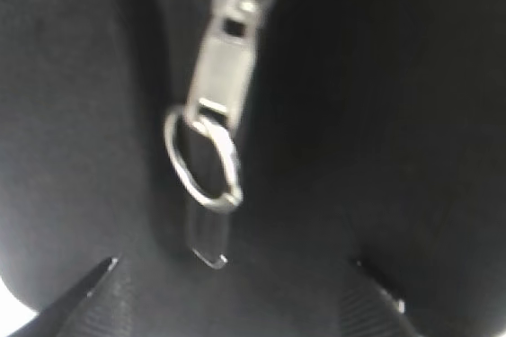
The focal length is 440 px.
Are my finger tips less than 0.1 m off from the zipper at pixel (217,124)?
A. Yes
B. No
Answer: A
